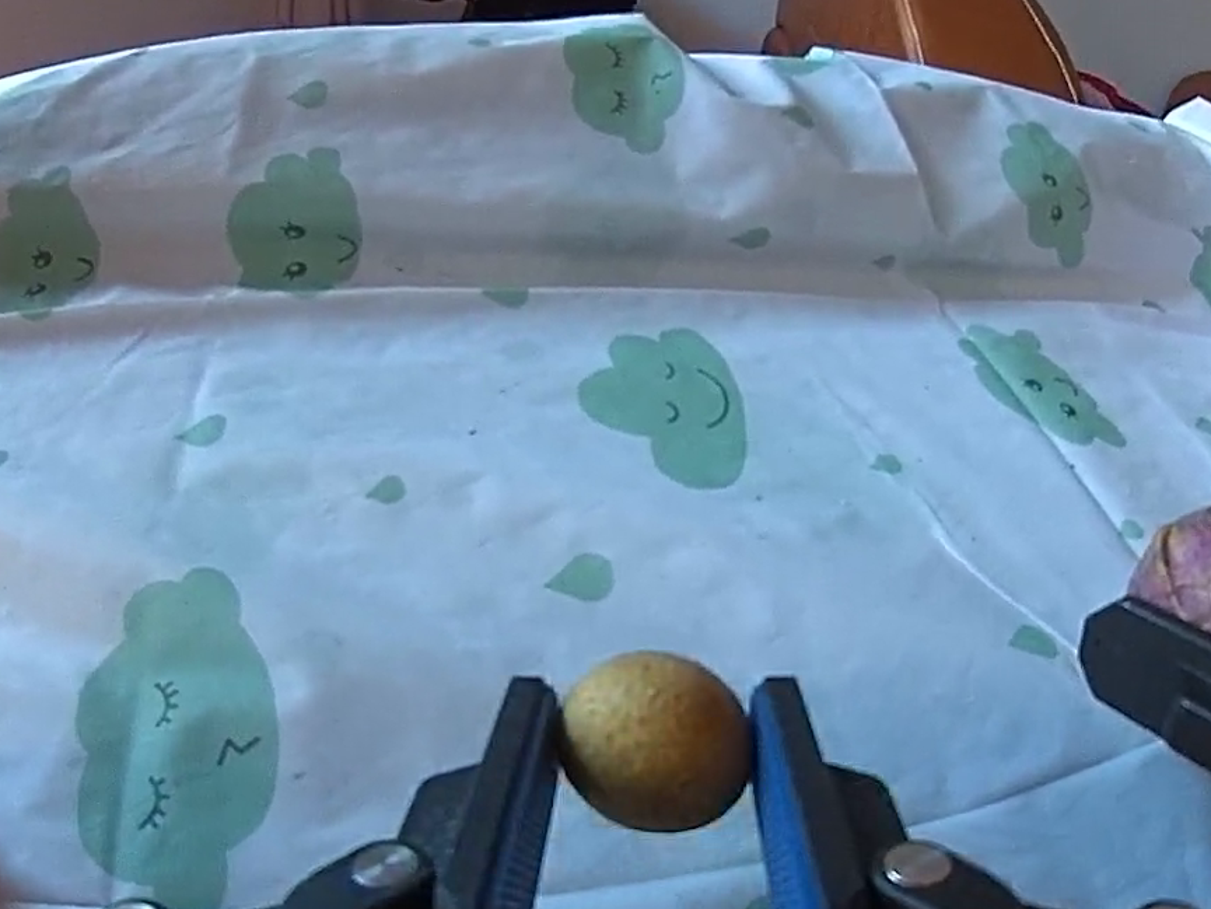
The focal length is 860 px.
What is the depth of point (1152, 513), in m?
0.220
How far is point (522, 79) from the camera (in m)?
0.268
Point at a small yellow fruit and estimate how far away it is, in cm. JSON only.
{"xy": [657, 743], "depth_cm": 10.6}
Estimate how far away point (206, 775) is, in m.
0.132
